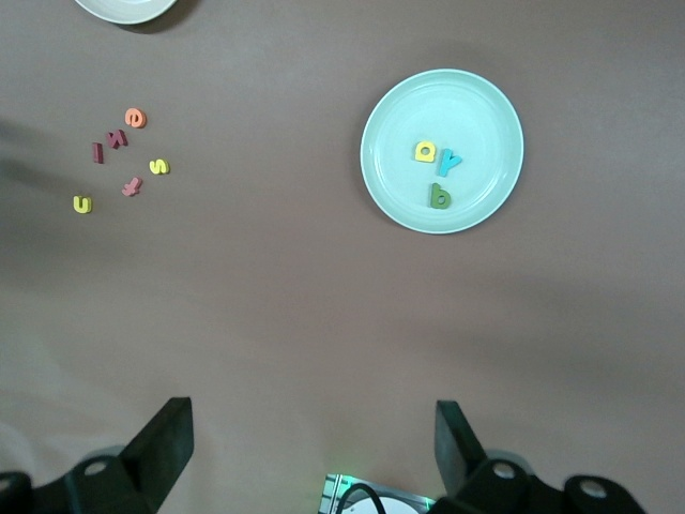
Operator: Which is the closer of the two, the surface at <491, 60> or the surface at <470, 464>? Reply in plain English.
Robot: The closer one is the surface at <470, 464>.
Operator: Distance from camera: which is greater, the surface at <481, 125> or the surface at <592, 391>? Reply in plain English.
Robot: The surface at <592, 391> is farther.
Operator: How far off is the surface at <558, 439> from whoever took this picture? Use millimeters. No need to be exact. Reply in plain English.
Robot: Close to 619 mm.
Operator: What is the distance between the camera and the surface at <642, 111>? Use millimeters. No need to be exact. Reply in plain English.
Robot: Depth: 493 mm.
Operator: Depth estimate for the surface at <5, 215>, please. Use millimeters. No need to be exact. Reply in plain English.
Robot: Somewhere near 649 mm.
Operator: Quick check: how far is the surface at <470, 464> from the surface at <491, 60>? Use millimeters. No need to be exact. Reply in plain English.
Robot: Just about 510 mm.
